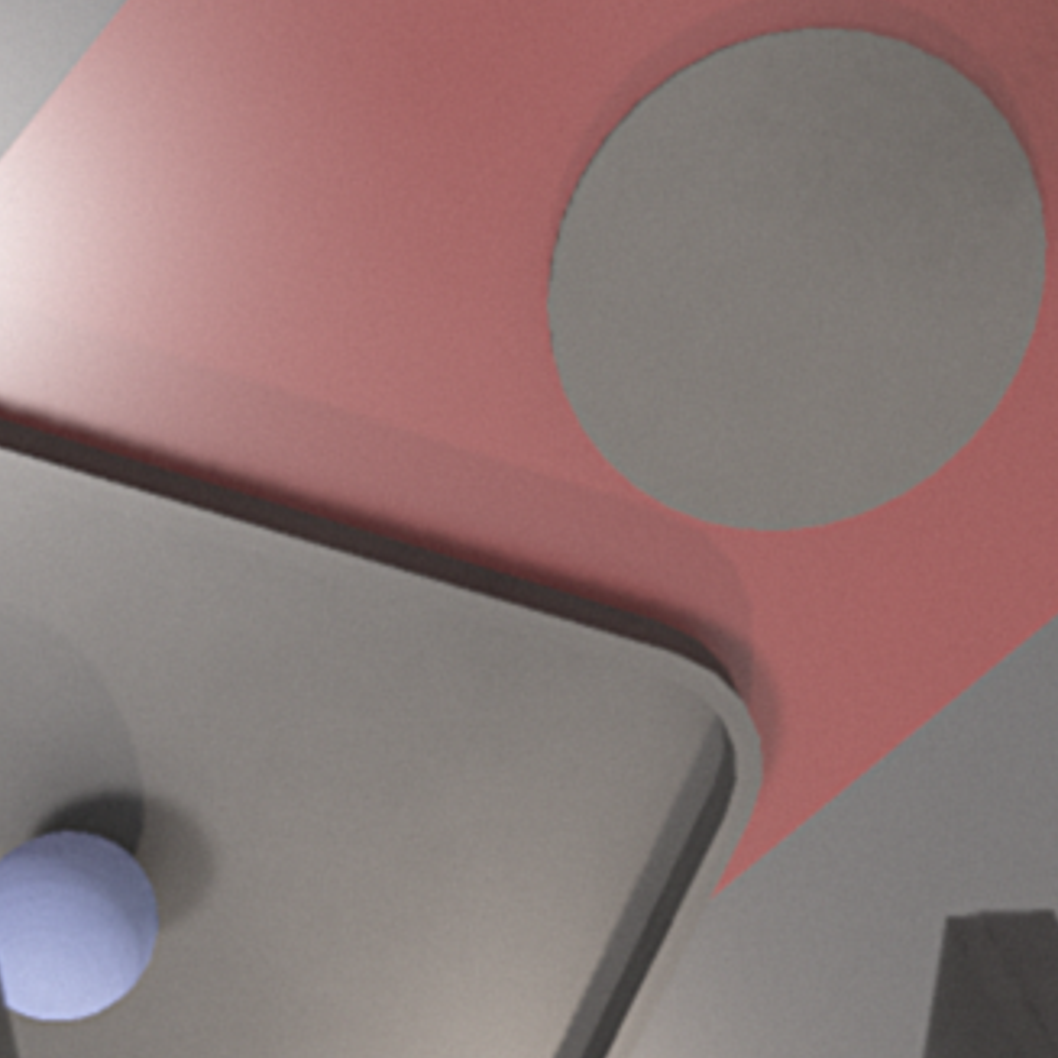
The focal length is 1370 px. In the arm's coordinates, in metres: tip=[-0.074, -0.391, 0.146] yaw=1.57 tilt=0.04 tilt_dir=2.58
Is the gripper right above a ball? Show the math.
Ball: pixel (66, 923)
Spot straight below the gripper: (426, 295)
Offset right in the picture ≈ -0.084 m
Offset up in the picture ≈ -0.127 m
Picture right, in the arm's axes = (cos(yaw), sin(yaw)) = (cos(1.57), sin(1.57)) = (0.001, 1.000)
Picture up, in the arm's axes = (-sin(yaw), cos(yaw)) = (-1.000, 0.001)
Move = offset right * picture right + offset up * picture up = -0.084 * (0.001, 1.000) + (-0.127) * (-1.000, 0.001) = (0.127, -0.084) m
Target = tip + move = (-0.074, -0.391) + (0.127, -0.084) = (0.053, -0.475) m
Length of the move = sqrt(0.127^2 + (-0.084)^2) = 0.152 m
Lined up (within 0.02 m)? 0.152 >= 0.02, so no
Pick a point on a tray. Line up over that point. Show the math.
Tray: pixel (186, 710)
Spot straight below the gripper: (426, 295)
Offset right in the picture ≈ -0.060 m
Offset up in the picture ≈ -0.095 m
Picture right, in the arm's axes = (cos(yaw), sin(yaw)) = (cos(1.57), sin(1.57)) = (0.001, 1.000)
Picture up, in the arm's axes = (-sin(yaw), cos(yaw)) = (-1.000, 0.001)
Move = offset right * picture right + offset up * picture up = -0.060 * (0.001, 1.000) + (-0.095) * (-1.000, 0.001) = (0.095, -0.060) m
Target = tip + move = (-0.074, -0.391) + (0.095, -0.060) = (0.021, -0.451) m
Length of the move = sqrt(0.095^2 + (-0.060)^2) = 0.112 m
Lined up before the move (within 0.02 m)? 0.112 >= 0.02, so no
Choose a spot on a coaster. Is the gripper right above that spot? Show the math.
Coaster: pixel (797, 279)
Spot straight below the gripper: (426, 295)
Offset right in the picture ≈ 0.077 m
Offset up in the picture ≈ 0.001 m
Picture right, in the arm's axes = (cos(yaw), sin(yaw)) = (cos(1.57), sin(1.57)) = (0.001, 1.000)
Picture up, in the arm's axes = (-sin(yaw), cos(yaw)) = (-1.000, 0.001)
Move = offset right * picture right + offset up * picture up = 0.077 * (0.001, 1.000) + 0.001 * (-1.000, 0.001) = (-0.001, 0.077) m
Target = tip + move = (-0.074, -0.391) + (-0.001, 0.077) = (-0.075, -0.314) m
Length of the move = sqrt((-0.001)^2 + 0.077^2) = 0.077 m
Lined up (within 0.02 m)? 0.077 >= 0.02, so no
